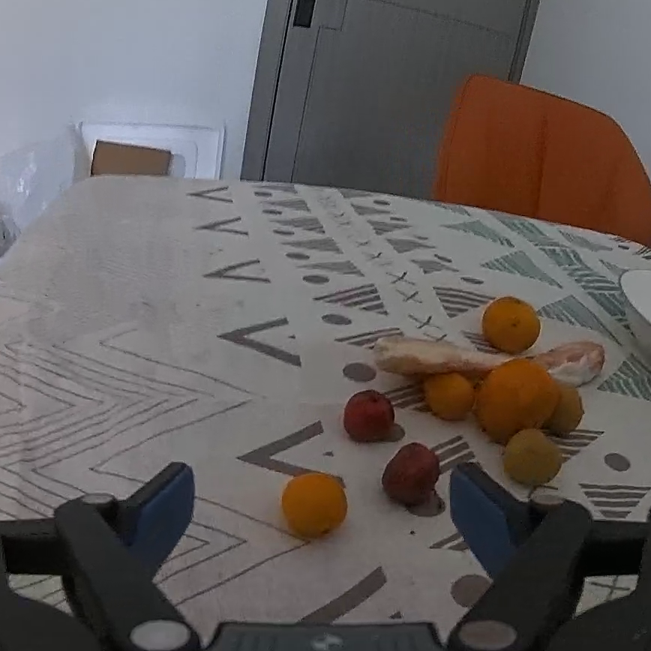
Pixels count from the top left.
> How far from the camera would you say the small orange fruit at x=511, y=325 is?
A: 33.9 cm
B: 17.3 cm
A
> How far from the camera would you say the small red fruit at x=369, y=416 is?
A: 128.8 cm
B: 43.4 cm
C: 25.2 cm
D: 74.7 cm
C
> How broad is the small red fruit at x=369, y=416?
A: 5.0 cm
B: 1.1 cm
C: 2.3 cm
C
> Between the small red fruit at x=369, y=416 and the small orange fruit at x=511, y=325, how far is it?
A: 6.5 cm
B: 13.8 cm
B
